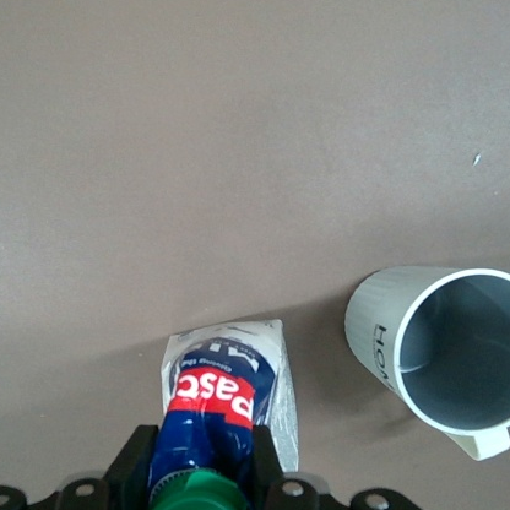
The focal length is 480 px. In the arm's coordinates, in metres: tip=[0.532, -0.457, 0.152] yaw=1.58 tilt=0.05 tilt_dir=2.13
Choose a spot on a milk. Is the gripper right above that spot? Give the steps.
Milk: pixel (224, 396)
Where the gripper would land: (200, 470)
Offset right in the image ~ 0.009 m
Offset up in the image ~ 0.025 m
Image right, in the arm's axes = (cos(yaw), sin(yaw)) = (cos(1.58), sin(1.58)) = (-0.009, 1.000)
Image up, in the arm's axes = (-sin(yaw), cos(yaw)) = (-1.000, -0.009)
Move = offset right * image right + offset up * image up = 0.009 * (-0.009, 1.000) + 0.025 * (-1.000, -0.009) = (-0.025, 0.009) m
Target = tip + move = (0.532, -0.457) + (-0.025, 0.009) = (0.507, -0.448) m
Length of the move = sqrt((-0.025)**2 + 0.009**2) = 0.027 m
Lined up (within 0.02 m)? 0.027 >= 0.02, so no
